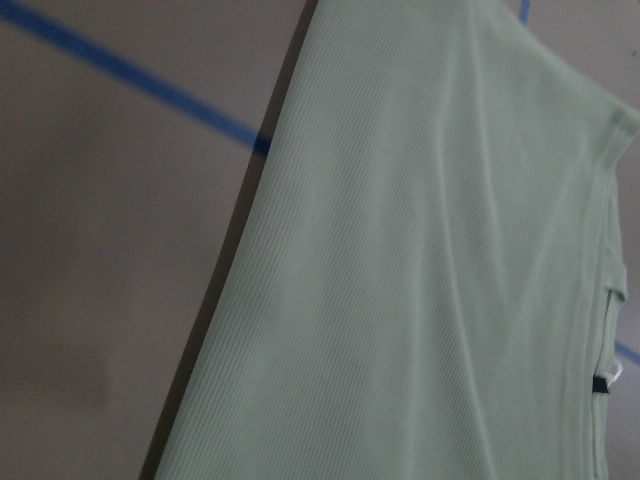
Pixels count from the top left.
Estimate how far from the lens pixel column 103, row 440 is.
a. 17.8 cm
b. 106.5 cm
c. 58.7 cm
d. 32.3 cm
a.
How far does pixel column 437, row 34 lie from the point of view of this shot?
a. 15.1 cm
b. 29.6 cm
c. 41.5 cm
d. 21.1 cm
b.
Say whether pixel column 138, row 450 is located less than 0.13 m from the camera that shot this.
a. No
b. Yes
a.
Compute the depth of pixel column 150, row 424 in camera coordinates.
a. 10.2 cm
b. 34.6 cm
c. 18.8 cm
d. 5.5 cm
c.
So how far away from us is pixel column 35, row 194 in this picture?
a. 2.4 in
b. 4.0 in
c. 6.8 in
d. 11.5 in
c.
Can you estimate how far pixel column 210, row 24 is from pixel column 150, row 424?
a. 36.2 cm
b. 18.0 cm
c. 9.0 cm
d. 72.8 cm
b.
